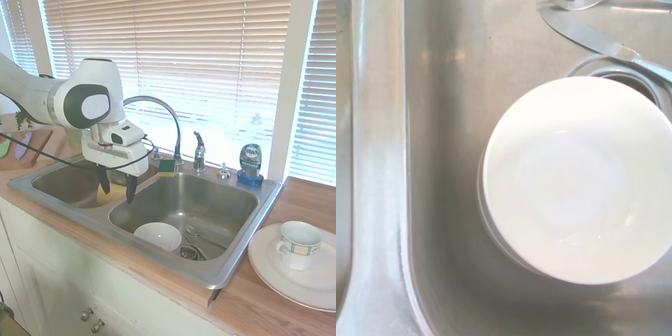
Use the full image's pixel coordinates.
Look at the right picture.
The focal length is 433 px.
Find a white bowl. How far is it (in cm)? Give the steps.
Pixel: (586, 178)
Endpoints: (536, 268), (638, 92)
Apparent span = sqrt((638 - 536)^2 + (268 - 92)^2) = 203 px
Real span ≈ 15.6 cm
Depth = focal length * real span / apparent span = 433 * 15.6 / 203 = 33.3 cm
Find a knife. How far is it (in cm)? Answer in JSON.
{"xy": [589, 35], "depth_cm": 44.9}
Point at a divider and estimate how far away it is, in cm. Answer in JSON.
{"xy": [377, 181], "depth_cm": 23.2}
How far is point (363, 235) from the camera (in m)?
0.228
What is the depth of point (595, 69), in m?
0.446
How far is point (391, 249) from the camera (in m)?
0.228
